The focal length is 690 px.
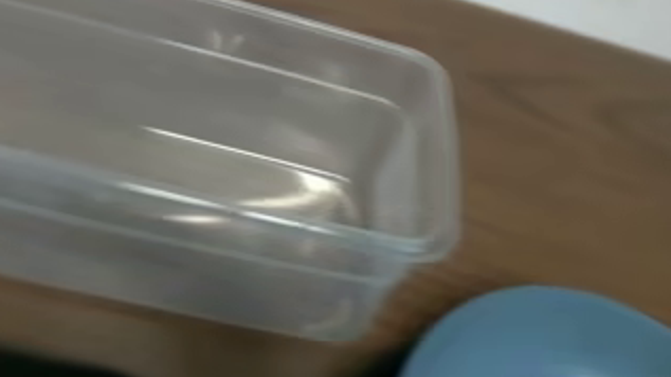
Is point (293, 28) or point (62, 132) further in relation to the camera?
point (62, 132)

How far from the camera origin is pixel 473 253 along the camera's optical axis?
41.4 centimetres

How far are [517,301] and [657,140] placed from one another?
0.28 meters

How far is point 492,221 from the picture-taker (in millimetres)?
435

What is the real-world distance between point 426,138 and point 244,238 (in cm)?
11.1

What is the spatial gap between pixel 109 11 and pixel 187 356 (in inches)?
6.98

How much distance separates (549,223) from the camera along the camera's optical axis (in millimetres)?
449

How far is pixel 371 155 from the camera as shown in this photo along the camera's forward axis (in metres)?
0.40

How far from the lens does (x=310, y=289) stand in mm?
301

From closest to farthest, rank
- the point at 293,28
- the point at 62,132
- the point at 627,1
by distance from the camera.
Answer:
1. the point at 293,28
2. the point at 62,132
3. the point at 627,1

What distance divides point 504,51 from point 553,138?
9.4 cm

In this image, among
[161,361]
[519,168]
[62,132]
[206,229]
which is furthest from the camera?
[519,168]

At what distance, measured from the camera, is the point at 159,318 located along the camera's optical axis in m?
0.33

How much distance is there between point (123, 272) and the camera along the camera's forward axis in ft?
1.00

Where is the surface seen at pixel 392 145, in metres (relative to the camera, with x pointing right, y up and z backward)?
(0.031, 0.024, -0.380)

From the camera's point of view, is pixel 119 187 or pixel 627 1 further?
pixel 627 1

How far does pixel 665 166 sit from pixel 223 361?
1.222 feet

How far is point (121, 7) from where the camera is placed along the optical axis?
1.124 ft

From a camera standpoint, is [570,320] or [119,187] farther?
[570,320]

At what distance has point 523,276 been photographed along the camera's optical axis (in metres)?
0.41

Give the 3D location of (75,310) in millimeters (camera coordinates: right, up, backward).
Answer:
(-124, -58, -320)

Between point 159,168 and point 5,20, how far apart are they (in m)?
0.11

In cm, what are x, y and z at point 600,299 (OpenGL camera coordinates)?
(13.0, -5.5, -34.5)
